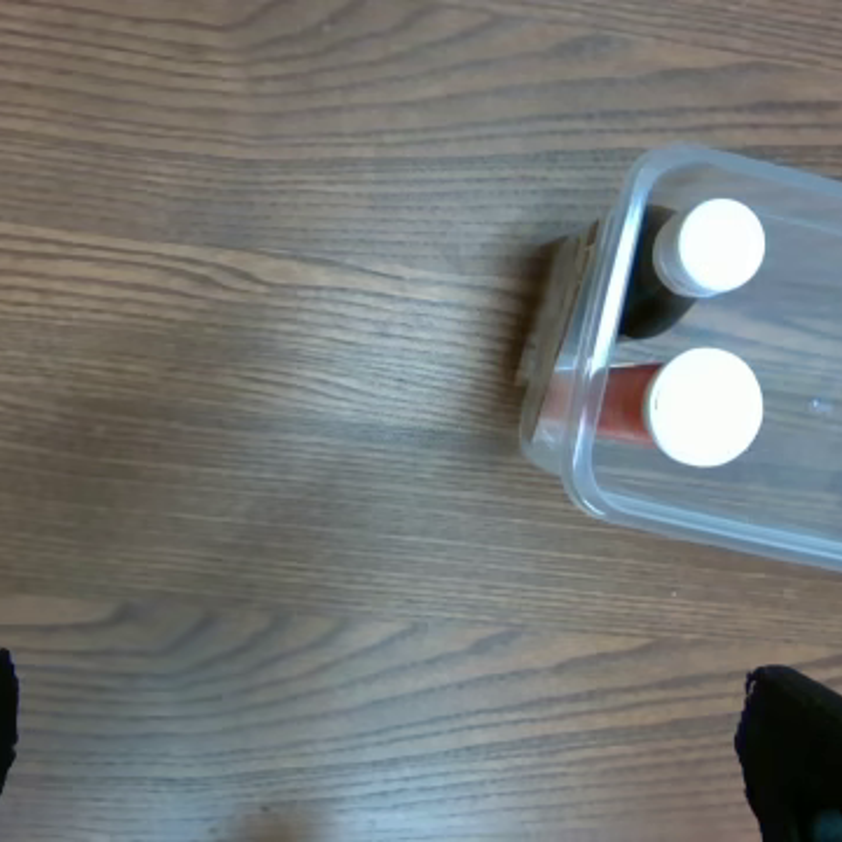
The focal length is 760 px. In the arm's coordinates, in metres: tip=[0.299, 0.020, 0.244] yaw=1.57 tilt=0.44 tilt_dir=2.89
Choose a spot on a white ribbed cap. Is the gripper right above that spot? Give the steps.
White ribbed cap: pixel (712, 237)
Going straight down, the gripper lands at: (305, 482)
Offset right in the picture ~ 0.124 m
Offset up in the picture ~ 0.090 m
Picture right, in the arm's axes = (cos(yaw), sin(yaw)) = (cos(1.57), sin(1.57)) = (0.001, 1.000)
Picture up, in the arm's axes = (-sin(yaw), cos(yaw)) = (-1.000, 0.001)
Move = offset right * picture right + offset up * picture up = 0.124 * (0.001, 1.000) + 0.090 * (-1.000, 0.001) = (-0.090, 0.124) m
New position = tip + move = (0.299, 0.020) + (-0.090, 0.124) = (0.209, 0.144) m
Length of the move = sqrt((-0.090)**2 + 0.124**2) = 0.153 m
Lined up (within 0.02 m)? 0.153 >= 0.02, so no
